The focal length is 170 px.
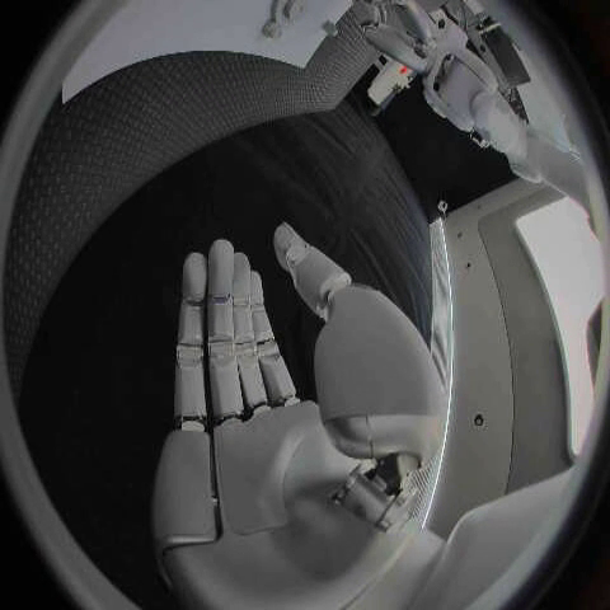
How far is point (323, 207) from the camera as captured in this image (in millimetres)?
905

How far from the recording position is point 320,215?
886 mm

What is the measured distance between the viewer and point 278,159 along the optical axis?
77.2 centimetres

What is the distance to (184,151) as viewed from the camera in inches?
7.43

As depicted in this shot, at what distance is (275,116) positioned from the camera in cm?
31.4

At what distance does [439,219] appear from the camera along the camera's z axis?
7.256ft

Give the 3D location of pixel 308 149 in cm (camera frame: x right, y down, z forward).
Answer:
(5.2, -77.9, 90.4)

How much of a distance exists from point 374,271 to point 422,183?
2.16m

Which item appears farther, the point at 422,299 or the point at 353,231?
the point at 422,299

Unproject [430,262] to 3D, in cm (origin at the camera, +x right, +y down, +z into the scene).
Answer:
(179.3, -46.4, 192.7)

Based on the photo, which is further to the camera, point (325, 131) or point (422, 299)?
point (422, 299)

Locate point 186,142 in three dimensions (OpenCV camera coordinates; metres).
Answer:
(-0.170, -0.194, 0.178)

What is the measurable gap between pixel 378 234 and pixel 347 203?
1.133 feet

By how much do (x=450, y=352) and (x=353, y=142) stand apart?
196.5cm

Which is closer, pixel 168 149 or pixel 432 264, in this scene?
pixel 168 149

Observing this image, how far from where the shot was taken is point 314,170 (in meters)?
0.91

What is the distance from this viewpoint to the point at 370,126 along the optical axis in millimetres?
1542

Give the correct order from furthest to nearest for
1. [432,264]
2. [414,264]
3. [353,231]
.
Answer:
[432,264] → [414,264] → [353,231]

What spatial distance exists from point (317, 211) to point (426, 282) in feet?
5.46

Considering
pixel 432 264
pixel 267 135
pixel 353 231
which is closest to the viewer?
pixel 267 135

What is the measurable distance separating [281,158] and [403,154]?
7.373ft

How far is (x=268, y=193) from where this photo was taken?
718mm

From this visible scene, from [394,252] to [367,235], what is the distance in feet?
1.28
